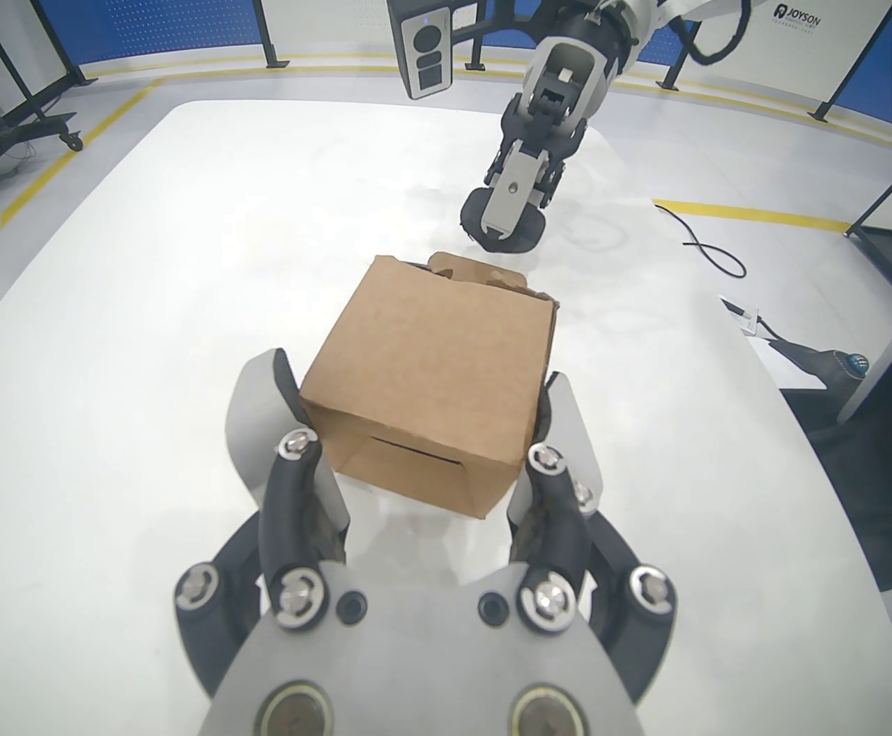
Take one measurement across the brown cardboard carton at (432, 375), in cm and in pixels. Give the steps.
Actual size ≈ 8.0 cm
Edge pixels: (324, 341), (537, 409)
Size in the image = √((537 − 324)² + (409 − 341)²) = 224 px
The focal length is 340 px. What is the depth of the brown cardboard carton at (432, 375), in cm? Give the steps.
Distance = focal length × actual size / size in the image = 340 × 8.0 / 224 = 12.1 cm
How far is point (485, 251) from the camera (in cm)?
29.0
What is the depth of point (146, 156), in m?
0.348
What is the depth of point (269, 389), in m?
0.102
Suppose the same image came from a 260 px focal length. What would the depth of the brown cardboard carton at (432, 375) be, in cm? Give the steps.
Distance = focal length × actual size / size in the image = 260 × 8.0 / 224 = 9.3 cm
